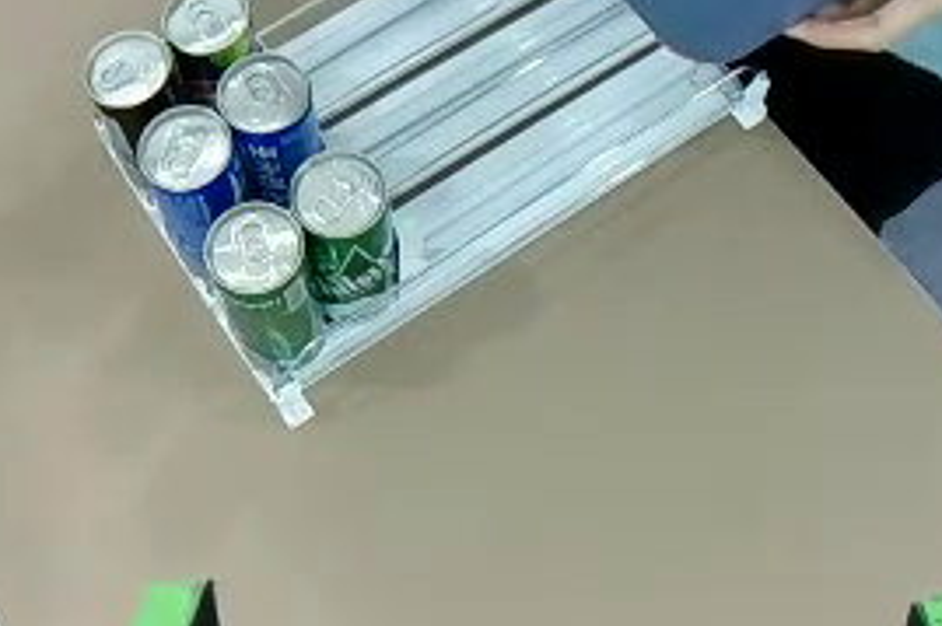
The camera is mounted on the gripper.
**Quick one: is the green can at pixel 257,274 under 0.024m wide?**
no

